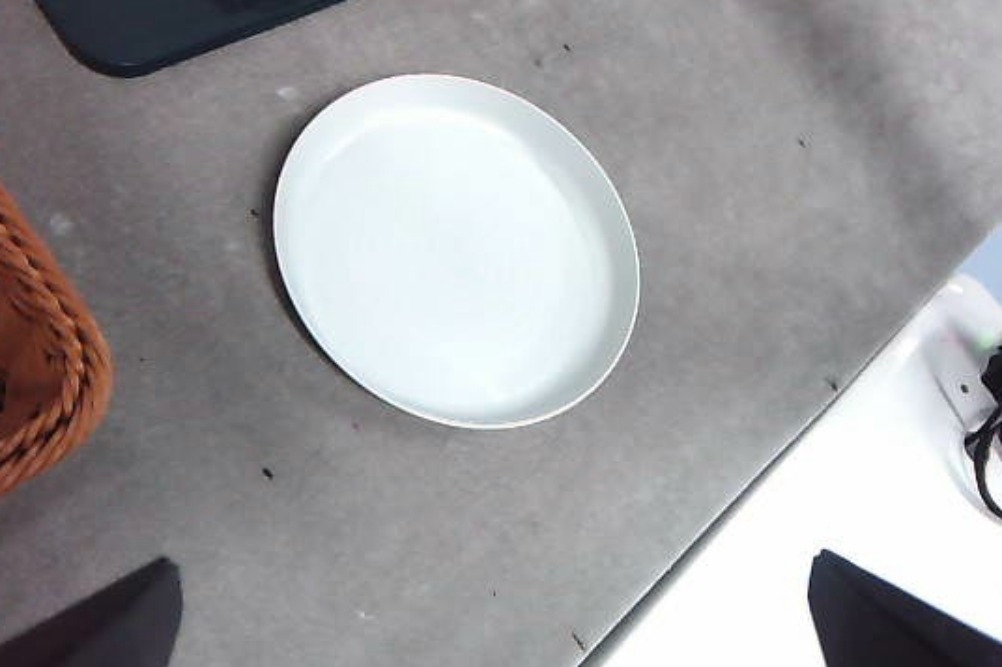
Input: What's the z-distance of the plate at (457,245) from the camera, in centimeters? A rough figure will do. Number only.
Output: 43
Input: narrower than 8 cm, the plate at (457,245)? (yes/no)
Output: No.
